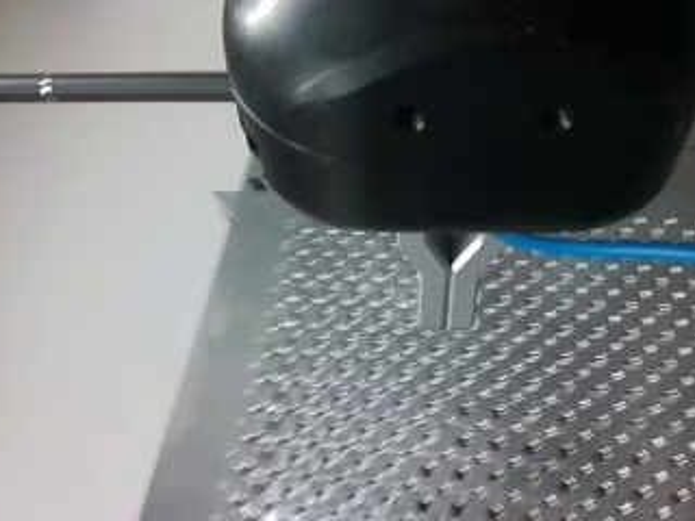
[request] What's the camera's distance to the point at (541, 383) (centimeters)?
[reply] 40.0
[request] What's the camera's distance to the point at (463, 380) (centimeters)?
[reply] 41.1
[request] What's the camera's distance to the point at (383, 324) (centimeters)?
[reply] 44.6
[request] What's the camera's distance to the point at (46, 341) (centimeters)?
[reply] 50.5
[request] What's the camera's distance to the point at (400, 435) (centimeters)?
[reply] 40.1
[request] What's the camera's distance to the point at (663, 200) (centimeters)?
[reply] 45.4
